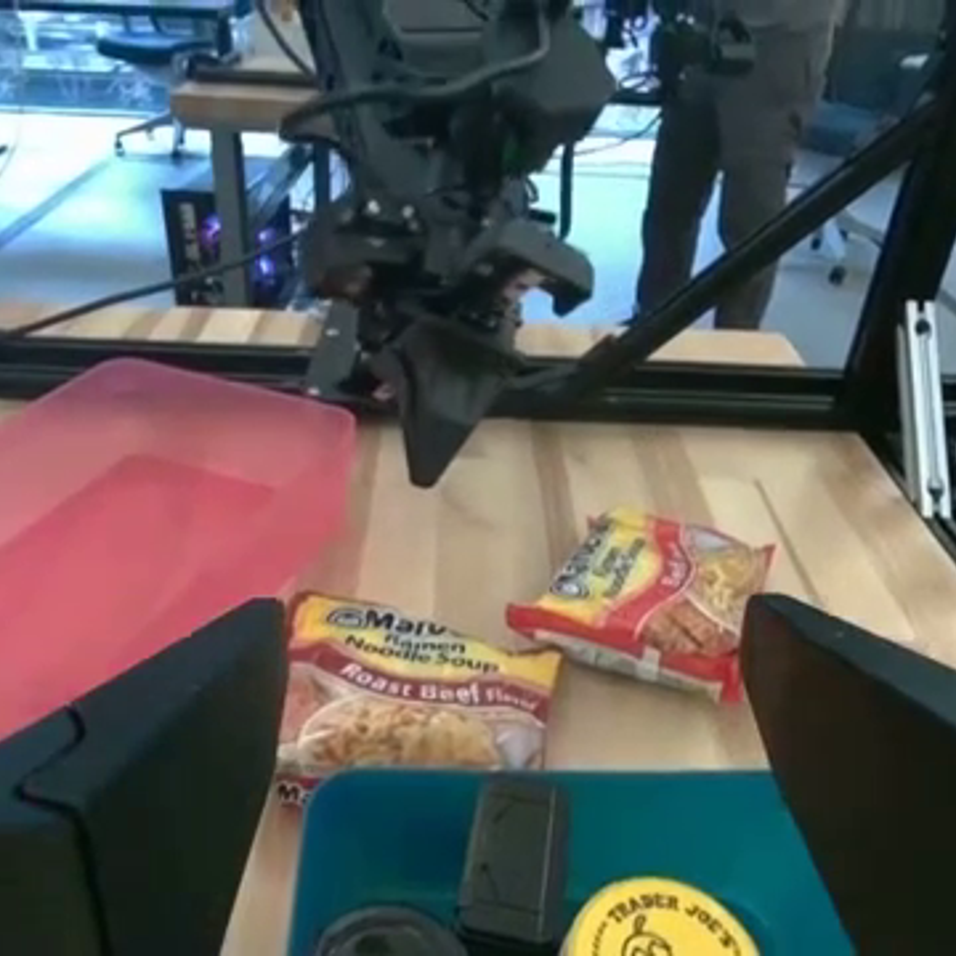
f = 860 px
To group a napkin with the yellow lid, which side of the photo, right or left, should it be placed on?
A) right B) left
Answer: A) right
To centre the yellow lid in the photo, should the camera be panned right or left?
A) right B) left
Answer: A) right
